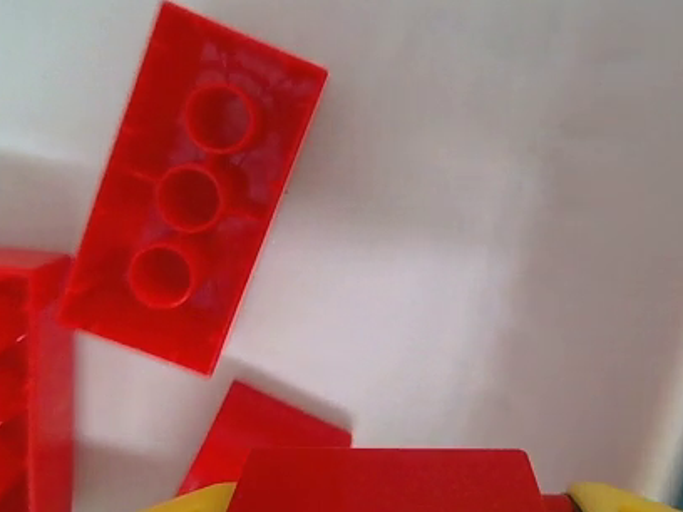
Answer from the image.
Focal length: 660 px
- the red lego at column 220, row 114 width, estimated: 3.1 cm
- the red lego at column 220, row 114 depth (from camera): 12.0 cm
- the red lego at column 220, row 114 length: 6.3 cm
